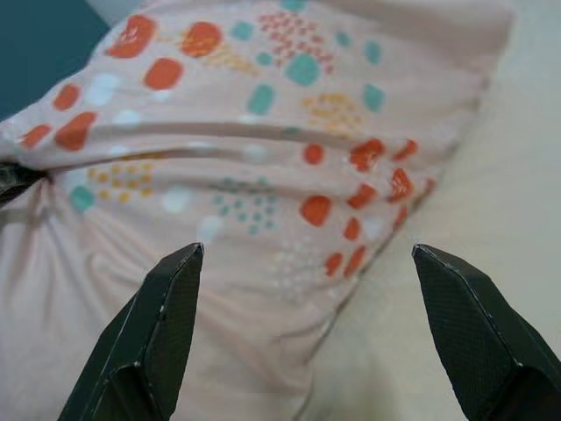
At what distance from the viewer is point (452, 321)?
8.7 cm

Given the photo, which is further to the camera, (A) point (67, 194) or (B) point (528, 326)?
(A) point (67, 194)

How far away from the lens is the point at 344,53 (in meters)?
0.302

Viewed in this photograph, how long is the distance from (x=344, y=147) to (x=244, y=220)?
10.4 centimetres

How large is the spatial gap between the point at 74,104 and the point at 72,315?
0.538 feet

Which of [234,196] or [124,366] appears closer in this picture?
[124,366]

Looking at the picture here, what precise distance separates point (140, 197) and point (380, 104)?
0.219 m

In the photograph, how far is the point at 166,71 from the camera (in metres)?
0.273

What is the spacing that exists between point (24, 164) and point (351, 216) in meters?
0.278

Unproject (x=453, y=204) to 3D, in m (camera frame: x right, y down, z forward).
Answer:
(0.177, -0.002, 0.362)

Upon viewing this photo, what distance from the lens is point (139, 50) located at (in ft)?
0.930

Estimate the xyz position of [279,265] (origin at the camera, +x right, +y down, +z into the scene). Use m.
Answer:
(-0.001, 0.047, 0.284)

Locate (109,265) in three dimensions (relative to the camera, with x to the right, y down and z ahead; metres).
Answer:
(-0.133, 0.045, 0.275)

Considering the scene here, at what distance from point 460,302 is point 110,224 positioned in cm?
26.3

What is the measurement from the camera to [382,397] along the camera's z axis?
1.003 feet

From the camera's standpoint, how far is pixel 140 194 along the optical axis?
271 millimetres

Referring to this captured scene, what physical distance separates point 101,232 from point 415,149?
0.949 feet

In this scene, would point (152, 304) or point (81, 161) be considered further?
point (81, 161)

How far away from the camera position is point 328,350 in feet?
1.124

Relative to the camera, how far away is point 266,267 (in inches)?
11.04

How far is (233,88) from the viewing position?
10.62 inches
